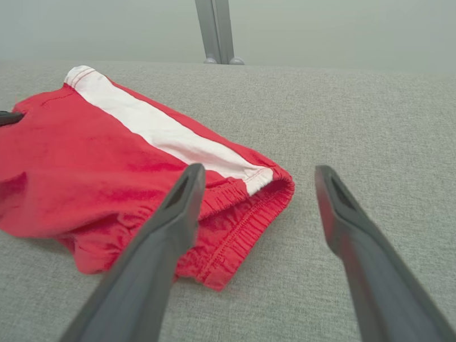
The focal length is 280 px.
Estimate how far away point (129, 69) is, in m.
0.42
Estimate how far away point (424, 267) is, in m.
0.18
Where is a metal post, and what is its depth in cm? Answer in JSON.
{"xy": [213, 3], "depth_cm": 64.1}
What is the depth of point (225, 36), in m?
0.69
